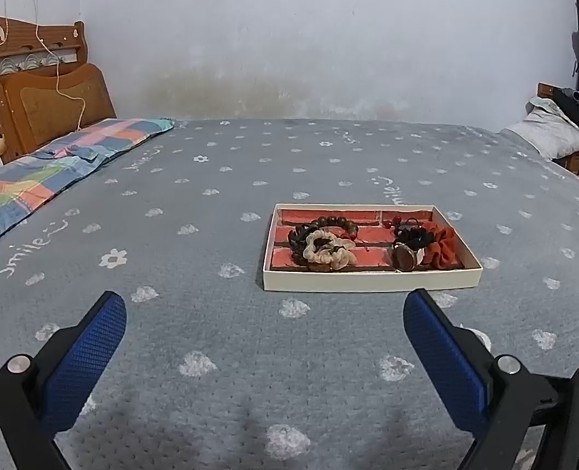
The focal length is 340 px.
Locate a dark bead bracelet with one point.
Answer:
(320,228)

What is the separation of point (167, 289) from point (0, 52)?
1.28 meters

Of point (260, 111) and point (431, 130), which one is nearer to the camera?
point (431, 130)

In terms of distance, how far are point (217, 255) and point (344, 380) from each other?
314 millimetres

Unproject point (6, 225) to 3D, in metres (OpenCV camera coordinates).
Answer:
(-0.636, -0.003, 0.570)

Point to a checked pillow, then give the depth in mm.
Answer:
(12, 190), 636 mm

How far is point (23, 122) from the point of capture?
942mm

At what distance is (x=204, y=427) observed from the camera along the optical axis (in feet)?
0.89

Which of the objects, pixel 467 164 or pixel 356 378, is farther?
pixel 467 164

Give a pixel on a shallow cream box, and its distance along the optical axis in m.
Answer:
[372,280], 0.461 m

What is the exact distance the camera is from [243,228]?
2.120 ft

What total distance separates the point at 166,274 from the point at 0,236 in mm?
452

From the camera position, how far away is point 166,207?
0.72 meters

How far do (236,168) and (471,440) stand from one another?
0.89 metres

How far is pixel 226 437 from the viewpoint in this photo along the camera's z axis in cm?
26.5

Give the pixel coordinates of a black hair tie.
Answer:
[413,237]

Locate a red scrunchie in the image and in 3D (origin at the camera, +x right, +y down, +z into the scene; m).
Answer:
(443,245), at (0.250, 0.021, 0.509)

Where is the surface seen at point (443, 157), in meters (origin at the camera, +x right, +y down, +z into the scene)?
(0.555, -0.263, 1.100)

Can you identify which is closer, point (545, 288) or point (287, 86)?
point (545, 288)

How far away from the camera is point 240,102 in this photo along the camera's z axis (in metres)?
1.64

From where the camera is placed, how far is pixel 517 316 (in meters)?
0.39

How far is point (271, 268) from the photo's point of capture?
525 millimetres
